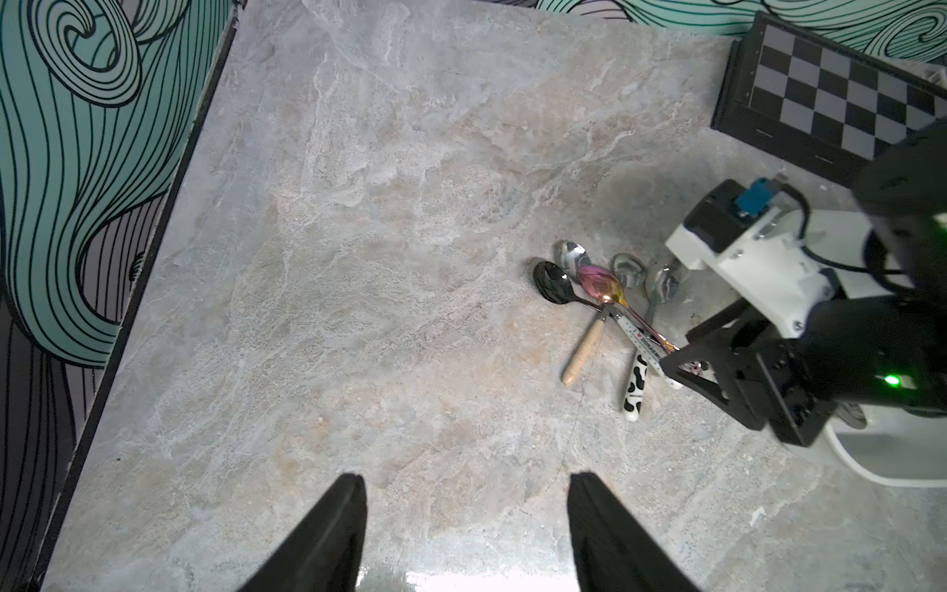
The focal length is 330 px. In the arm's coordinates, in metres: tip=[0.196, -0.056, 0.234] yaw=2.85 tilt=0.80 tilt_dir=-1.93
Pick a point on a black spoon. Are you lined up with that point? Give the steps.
Black spoon: pixel (550, 280)
Spot straight below the gripper: (451, 442)
Error right in the picture: about 0.104 m
Error up in the picture: about 0.150 m
Picture right, in the arm's axes = (cos(yaw), sin(yaw)) = (cos(2.85), sin(2.85)) = (-0.958, 0.287)
Picture up, in the arm's axes = (-sin(yaw), cos(yaw)) = (-0.287, -0.958)
Move = error right * picture right + error up * picture up = 0.104 * (-0.958, 0.287) + 0.150 * (-0.287, -0.958) = (-0.143, -0.114) m
New position = tip + move = (0.196, -0.056) + (-0.143, -0.114) = (0.053, -0.170) m
Length of the move = sqrt((-0.143)^2 + (-0.114)^2) = 0.183 m
Lined up (within 0.02 m)? 0.183 >= 0.02, so no
